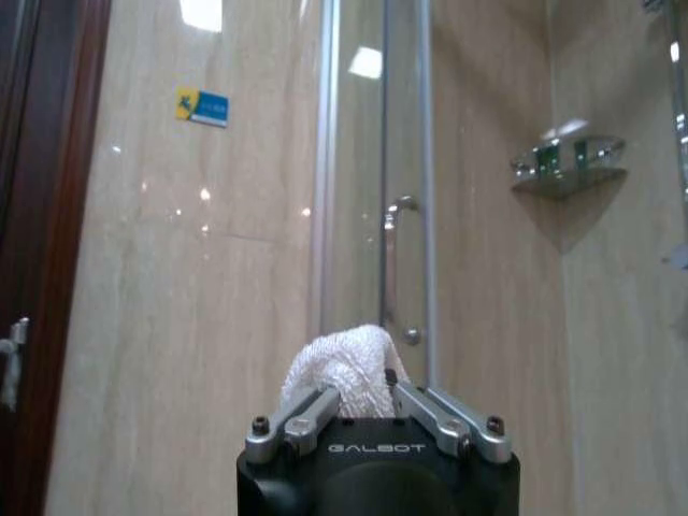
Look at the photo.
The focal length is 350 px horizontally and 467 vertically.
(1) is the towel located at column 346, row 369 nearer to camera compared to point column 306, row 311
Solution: yep
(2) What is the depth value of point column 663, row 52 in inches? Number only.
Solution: 34.7
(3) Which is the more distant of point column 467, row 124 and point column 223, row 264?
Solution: point column 467, row 124
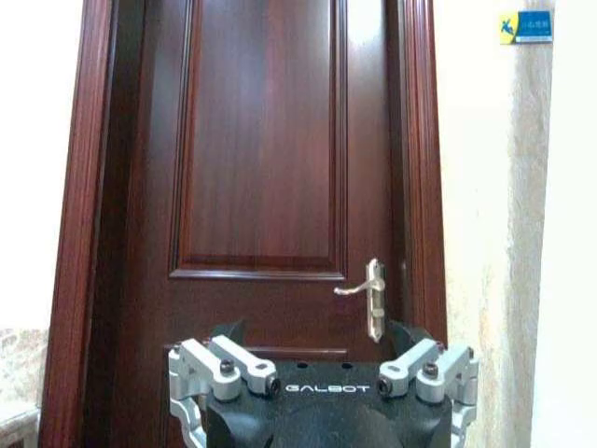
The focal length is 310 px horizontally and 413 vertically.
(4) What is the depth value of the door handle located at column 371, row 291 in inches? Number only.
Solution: 27.3
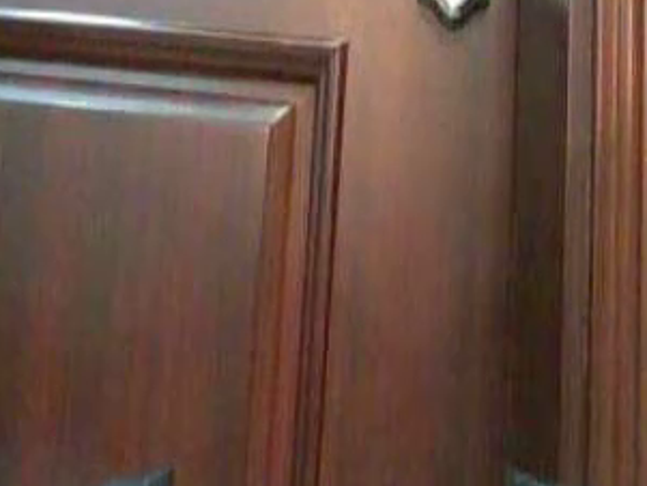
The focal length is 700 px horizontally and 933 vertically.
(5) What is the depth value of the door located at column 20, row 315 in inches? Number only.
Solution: 16.5
